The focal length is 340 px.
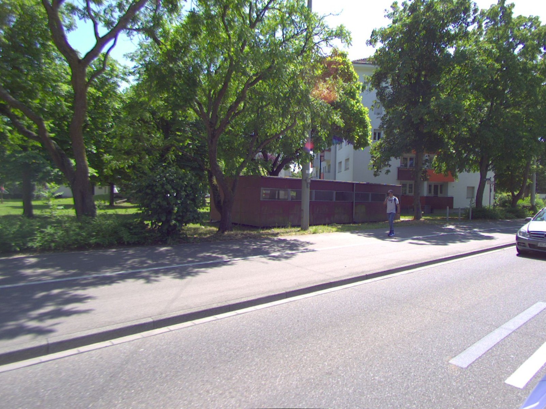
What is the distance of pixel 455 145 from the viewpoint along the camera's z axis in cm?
2226

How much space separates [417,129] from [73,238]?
1811 cm

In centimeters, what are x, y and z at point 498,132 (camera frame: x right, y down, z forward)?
(1379, -422, 2003)

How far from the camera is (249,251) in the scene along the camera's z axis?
839 centimetres

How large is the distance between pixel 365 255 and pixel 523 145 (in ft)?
58.3

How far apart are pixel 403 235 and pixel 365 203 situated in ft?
23.0

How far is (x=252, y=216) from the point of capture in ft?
50.7

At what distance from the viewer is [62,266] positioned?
255 inches

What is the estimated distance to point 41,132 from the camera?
9858 mm

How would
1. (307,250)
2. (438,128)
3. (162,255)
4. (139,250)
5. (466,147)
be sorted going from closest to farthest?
(162,255)
(139,250)
(307,250)
(438,128)
(466,147)

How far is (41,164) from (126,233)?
1205cm

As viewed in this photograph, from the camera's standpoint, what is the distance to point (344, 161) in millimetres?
37250

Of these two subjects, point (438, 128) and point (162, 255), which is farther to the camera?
point (438, 128)

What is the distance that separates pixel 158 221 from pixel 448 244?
8744 mm

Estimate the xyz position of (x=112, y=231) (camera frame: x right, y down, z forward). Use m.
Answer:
(-4.02, 0.66, 8.73)

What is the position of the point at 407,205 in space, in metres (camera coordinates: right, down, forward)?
(13.44, 0.04, 33.17)

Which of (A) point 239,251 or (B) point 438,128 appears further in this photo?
(B) point 438,128

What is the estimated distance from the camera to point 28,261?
265 inches

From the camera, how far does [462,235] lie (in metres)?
13.0

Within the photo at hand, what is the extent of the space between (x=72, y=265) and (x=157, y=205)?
310cm

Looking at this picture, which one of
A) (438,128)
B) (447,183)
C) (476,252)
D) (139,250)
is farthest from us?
(447,183)

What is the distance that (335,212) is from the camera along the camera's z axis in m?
17.8

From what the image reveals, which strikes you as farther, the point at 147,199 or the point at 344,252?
the point at 147,199
